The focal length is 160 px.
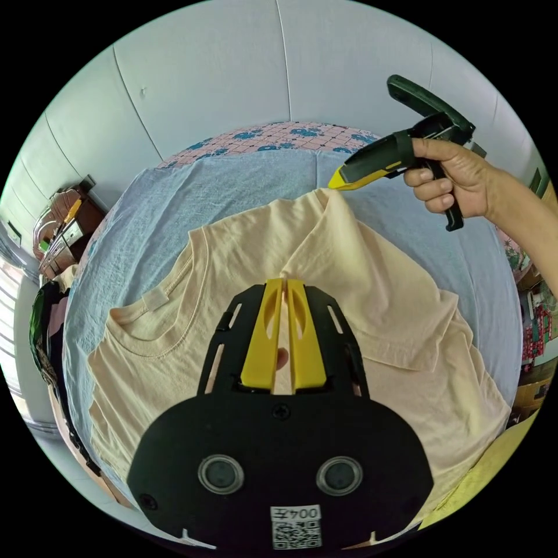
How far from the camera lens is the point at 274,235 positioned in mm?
227

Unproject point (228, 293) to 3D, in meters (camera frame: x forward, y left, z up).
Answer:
(0.200, 0.068, -0.011)

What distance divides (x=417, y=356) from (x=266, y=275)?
0.722ft

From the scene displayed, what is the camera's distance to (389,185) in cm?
26.7

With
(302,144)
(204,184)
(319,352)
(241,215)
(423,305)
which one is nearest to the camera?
(319,352)

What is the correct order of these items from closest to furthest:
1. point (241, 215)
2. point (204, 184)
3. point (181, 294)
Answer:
point (181, 294)
point (241, 215)
point (204, 184)

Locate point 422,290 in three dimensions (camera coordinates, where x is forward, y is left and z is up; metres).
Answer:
(0.172, -0.189, -0.008)

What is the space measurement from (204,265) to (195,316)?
0.071 m

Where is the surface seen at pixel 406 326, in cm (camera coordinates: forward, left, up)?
(16.4, -15.5, -5.2)

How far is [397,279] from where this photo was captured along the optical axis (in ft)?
0.603

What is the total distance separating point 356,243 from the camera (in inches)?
7.54

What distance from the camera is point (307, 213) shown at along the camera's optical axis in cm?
22.7

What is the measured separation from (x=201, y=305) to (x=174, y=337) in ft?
0.201

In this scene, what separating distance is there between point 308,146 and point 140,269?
0.491 metres

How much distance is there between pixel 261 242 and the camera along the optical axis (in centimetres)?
22.5

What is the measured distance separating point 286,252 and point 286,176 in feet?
0.620

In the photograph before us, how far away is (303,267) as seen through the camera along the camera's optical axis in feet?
0.672

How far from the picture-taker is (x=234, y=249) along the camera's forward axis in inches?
8.71

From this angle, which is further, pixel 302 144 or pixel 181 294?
pixel 302 144

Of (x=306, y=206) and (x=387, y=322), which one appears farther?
(x=306, y=206)

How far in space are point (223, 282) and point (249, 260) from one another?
1.76 inches

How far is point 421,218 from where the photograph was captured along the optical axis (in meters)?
0.229

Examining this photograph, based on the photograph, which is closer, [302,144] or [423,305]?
[423,305]
